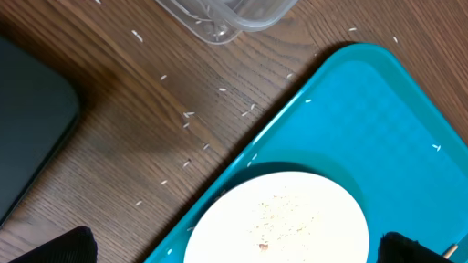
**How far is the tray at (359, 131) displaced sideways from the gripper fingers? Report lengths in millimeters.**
Right 121 millimeters.

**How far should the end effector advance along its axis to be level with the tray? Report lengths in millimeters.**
~196 millimeters.

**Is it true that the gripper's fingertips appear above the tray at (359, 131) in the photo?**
No.

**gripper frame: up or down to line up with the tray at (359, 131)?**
Down.

